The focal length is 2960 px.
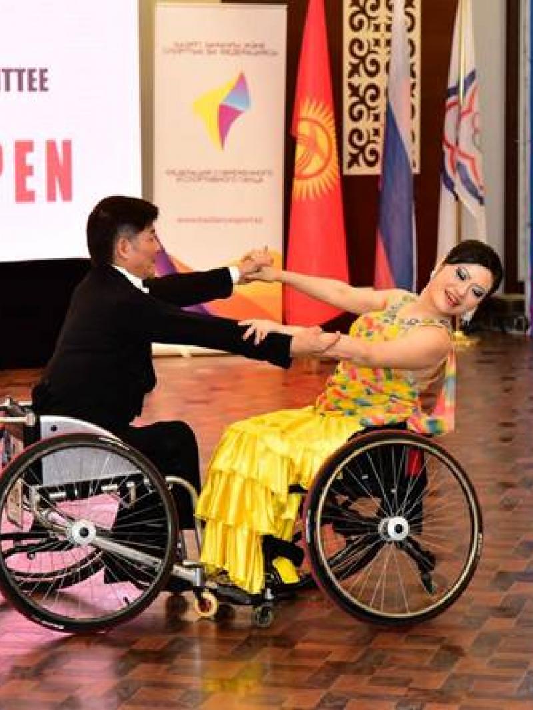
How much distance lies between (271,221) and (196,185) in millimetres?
519

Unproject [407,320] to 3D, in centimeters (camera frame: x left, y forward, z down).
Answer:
(-36, 747, -9)

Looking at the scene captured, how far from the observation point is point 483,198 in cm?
1733

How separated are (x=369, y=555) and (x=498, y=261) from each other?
844mm

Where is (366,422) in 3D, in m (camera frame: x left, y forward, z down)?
(-0.25, 7.37, 0.17)

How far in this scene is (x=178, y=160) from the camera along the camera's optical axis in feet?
53.3

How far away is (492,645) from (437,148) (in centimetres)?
1121

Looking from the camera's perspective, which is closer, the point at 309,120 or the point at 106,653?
the point at 106,653

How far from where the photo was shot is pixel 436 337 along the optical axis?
7313mm

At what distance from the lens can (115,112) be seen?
15.6 meters

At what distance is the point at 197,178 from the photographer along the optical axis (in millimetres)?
16276

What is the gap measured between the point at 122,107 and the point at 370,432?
8670mm

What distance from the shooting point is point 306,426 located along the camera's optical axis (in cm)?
741

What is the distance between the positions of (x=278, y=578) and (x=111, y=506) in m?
1.34

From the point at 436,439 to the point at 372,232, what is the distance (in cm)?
593

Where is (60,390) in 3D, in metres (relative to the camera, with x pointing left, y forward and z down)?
(0.51, 7.30, 0.09)

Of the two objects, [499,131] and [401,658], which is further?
[499,131]

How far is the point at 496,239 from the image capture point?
18.5 metres

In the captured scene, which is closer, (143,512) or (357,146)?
(143,512)

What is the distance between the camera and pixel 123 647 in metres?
7.02

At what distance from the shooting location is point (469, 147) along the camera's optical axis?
56.5ft
